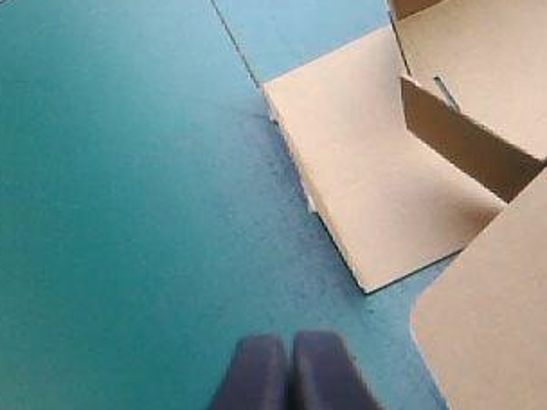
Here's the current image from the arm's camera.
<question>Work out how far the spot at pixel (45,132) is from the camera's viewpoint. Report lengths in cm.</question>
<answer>65.1 cm</answer>
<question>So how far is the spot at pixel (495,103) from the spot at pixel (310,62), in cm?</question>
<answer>13.4 cm</answer>
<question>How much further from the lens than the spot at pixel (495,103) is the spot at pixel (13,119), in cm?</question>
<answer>12.2 cm</answer>
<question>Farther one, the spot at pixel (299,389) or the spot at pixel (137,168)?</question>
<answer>the spot at pixel (137,168)</answer>
